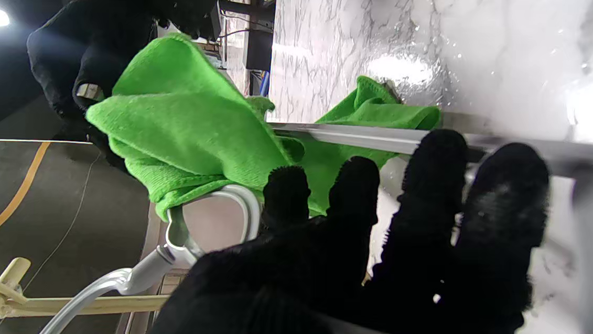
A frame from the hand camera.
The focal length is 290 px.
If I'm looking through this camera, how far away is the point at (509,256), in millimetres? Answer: Roughly 78 millimetres.
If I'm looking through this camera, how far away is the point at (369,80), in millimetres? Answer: Roughly 293 millimetres.
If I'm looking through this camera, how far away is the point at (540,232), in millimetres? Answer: Roughly 77 millimetres.
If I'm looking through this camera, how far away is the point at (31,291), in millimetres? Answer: Roughly 524 millimetres.
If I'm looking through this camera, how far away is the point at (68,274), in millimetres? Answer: Roughly 575 millimetres.
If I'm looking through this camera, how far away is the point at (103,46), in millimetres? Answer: Roughly 227 millimetres.
